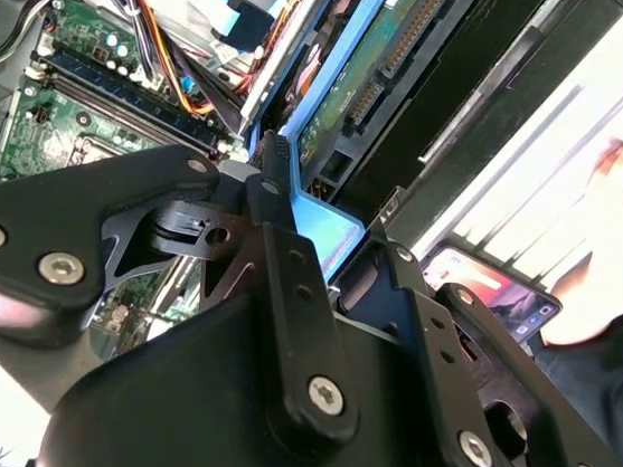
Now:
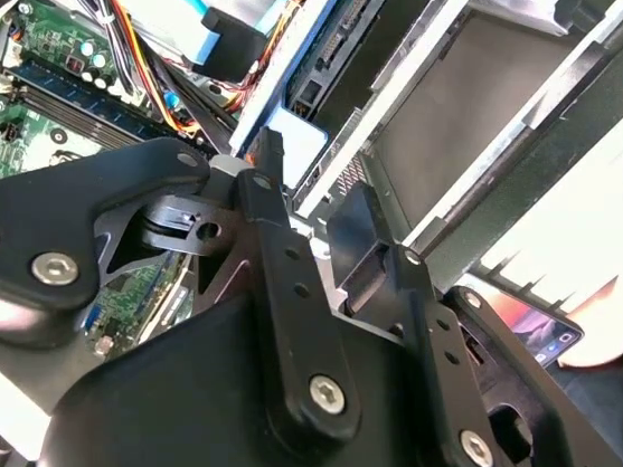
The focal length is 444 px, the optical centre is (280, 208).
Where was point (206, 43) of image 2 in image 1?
[230, 19]
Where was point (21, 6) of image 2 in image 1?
[55, 2]
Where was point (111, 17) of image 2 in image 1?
[137, 10]
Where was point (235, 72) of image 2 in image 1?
[251, 43]
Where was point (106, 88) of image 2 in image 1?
[128, 75]
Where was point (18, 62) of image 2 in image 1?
[51, 51]
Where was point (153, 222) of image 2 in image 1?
moved
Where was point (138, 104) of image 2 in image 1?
[156, 89]
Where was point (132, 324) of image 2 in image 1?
[145, 294]
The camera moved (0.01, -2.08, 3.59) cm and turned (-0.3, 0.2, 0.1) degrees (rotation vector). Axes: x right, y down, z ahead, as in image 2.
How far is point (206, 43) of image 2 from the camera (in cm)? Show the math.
Match in image 1: (230, 19)
Lens distortion: small
With the camera's turn undone = (230, 19) rotated by (0.3, -0.2, -0.1) degrees = (228, 16)
Parallax in y = 16 - 43 = -27 px
Pixels from centre = 16 - 208 = -192 px
Depth = (focal length * move down - pixels from centre * move ahead) / parallax = (444 * (-2.08) - (-192) * 3.59) / (-27) = (-923.52 - (-689.28)) / (-27) = -234.24 / (-27) = 8.7 cm
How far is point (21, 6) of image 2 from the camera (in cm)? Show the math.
Match in image 1: (55, 2)
Lens distortion: small
With the camera's turn undone = (55, 2) rotated by (0.3, -0.2, -0.1) degrees = (52, -1)
Parallax in x = 52 - 21 = 31 px
Pixels from centre = 52 - 280 = -228 px
Depth = (focal length * move right - pixels from centre * move ahead) / parallax = (444 * 0.01 - (-228) * 3.59) / 31 = (4.44 - (-818.52)) / 31 = 822.96 / 31 = 26.5 cm
